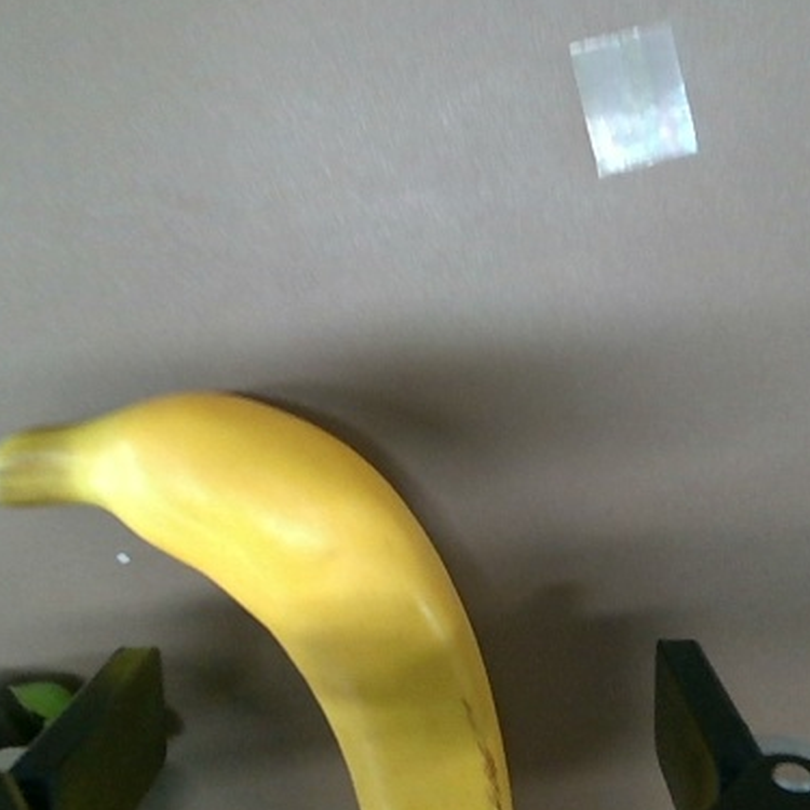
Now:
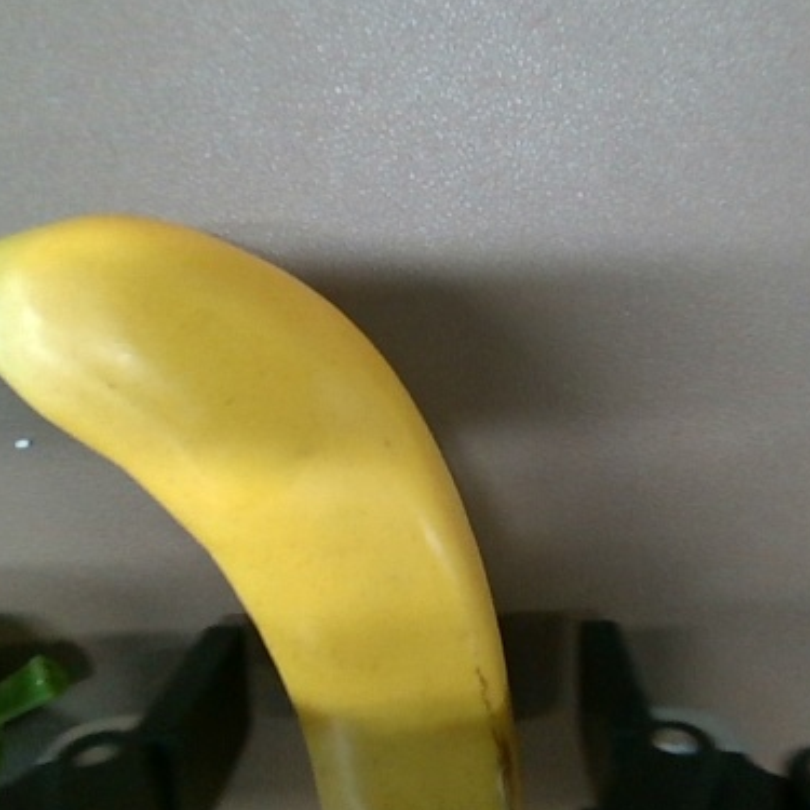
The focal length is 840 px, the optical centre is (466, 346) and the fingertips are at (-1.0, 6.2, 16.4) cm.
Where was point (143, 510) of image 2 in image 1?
[221, 600]
